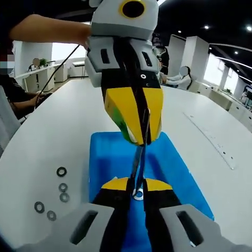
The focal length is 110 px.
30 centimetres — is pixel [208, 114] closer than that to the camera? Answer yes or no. No
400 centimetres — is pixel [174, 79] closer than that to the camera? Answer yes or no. Yes
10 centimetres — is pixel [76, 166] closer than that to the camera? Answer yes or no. No
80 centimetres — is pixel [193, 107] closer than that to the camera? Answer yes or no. Yes
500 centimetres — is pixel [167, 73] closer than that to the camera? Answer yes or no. Yes
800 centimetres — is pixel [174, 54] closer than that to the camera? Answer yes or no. Yes
